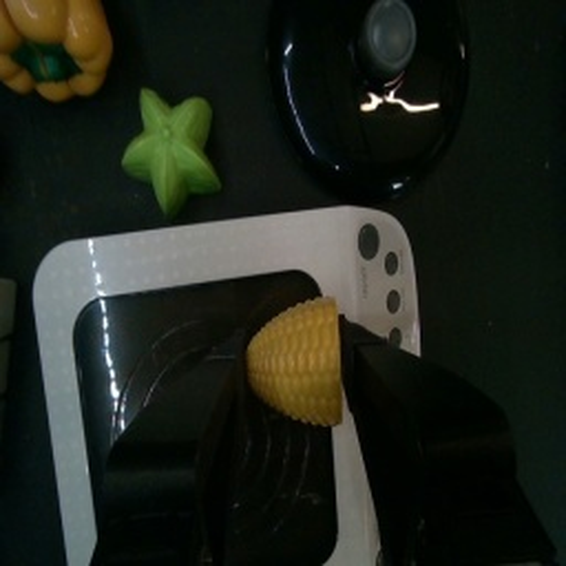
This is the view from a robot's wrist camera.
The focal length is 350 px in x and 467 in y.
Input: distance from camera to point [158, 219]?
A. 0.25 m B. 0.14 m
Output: B.
